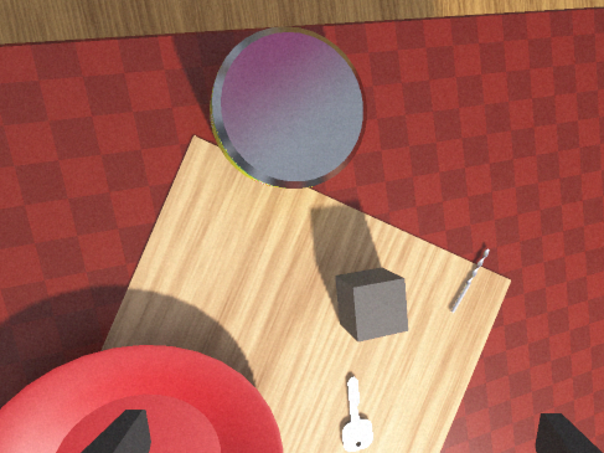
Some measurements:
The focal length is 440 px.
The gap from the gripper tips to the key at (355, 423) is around 22 cm.
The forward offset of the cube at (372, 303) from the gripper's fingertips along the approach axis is 16 cm.
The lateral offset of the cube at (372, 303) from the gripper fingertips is 2 cm to the right.
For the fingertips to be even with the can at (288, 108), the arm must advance 16 cm.
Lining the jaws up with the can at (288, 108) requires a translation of 3 cm to the left and 6 cm up.
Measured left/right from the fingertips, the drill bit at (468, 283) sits 9 cm to the right.
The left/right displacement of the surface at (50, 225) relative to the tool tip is 16 cm to the left.
